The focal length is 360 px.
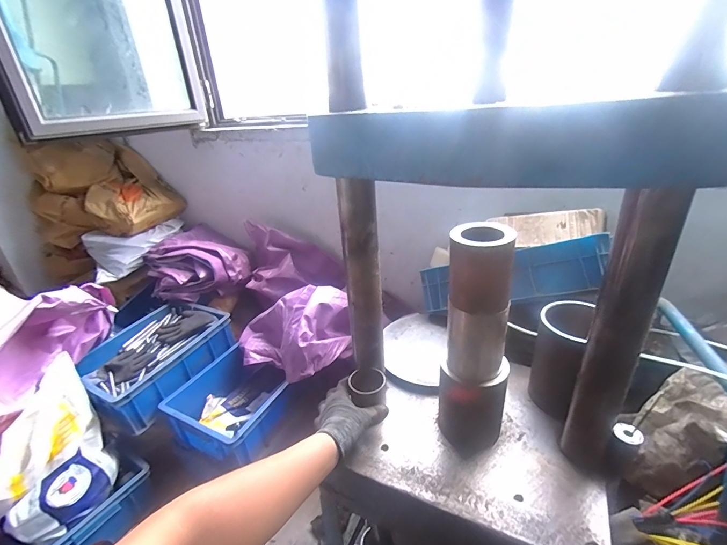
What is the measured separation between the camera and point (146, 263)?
4.627 ft

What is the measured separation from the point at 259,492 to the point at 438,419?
1.186 feet

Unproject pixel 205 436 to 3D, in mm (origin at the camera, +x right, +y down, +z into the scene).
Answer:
(-413, 431, 943)

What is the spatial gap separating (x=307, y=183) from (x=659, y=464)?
119.9 cm

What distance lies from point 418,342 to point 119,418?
2.826 feet

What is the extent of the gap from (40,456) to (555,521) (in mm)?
1085

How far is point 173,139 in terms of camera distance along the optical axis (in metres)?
1.394

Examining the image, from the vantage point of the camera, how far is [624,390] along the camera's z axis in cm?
52.3

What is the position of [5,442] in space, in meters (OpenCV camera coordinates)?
(-0.776, 0.369, 0.779)

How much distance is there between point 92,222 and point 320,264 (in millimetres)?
934

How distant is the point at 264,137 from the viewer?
128.1 centimetres

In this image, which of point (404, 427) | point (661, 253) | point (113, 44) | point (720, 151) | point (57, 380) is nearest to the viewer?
point (720, 151)

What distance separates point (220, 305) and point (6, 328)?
2.186 feet

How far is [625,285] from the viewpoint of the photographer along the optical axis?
0.461 m

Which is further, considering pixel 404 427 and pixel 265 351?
pixel 265 351

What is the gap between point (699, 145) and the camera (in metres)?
0.354

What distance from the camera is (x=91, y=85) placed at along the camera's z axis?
217.7 centimetres

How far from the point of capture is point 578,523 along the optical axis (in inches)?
20.41

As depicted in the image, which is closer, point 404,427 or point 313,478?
point 313,478

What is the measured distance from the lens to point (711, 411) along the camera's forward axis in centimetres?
64.1

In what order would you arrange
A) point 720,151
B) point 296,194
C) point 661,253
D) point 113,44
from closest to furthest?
point 720,151 → point 661,253 → point 296,194 → point 113,44

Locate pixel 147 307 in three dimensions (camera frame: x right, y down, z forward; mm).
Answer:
(-811, 132, 1350)

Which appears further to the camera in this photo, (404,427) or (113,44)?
(113,44)
